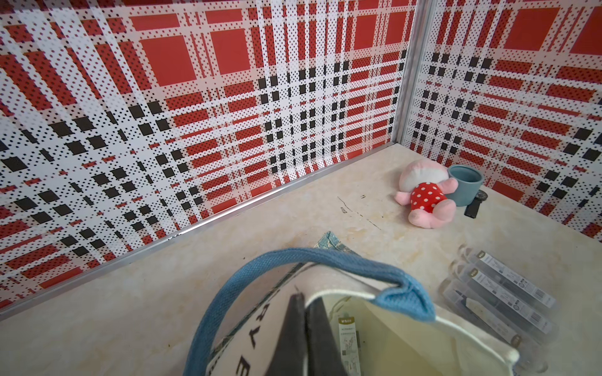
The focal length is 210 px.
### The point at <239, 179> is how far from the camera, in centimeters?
59.7 cm or so.

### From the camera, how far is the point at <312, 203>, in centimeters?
Roughly 58.7 cm from the viewpoint.

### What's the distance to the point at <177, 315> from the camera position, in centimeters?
38.7 cm from the camera.

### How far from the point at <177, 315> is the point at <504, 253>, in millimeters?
Around 655 mm, point to point.

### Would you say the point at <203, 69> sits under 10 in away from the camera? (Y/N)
N

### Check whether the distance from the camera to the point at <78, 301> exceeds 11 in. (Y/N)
Y

